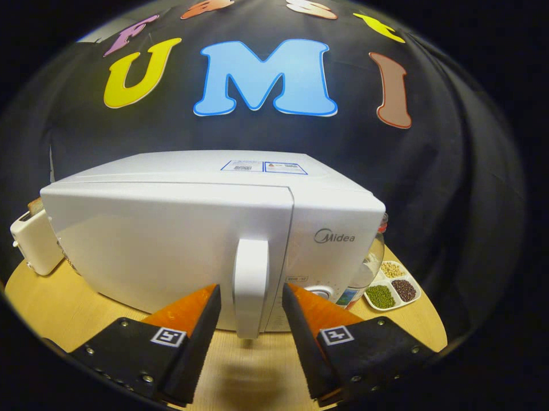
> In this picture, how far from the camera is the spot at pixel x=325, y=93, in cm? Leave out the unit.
36.5
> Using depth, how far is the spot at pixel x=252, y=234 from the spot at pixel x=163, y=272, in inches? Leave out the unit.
3.5
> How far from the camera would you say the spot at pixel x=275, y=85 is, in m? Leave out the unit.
0.362
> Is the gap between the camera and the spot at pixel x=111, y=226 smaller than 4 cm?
no
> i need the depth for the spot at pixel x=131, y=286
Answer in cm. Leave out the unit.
14.4
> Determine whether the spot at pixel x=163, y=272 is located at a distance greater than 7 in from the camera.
no
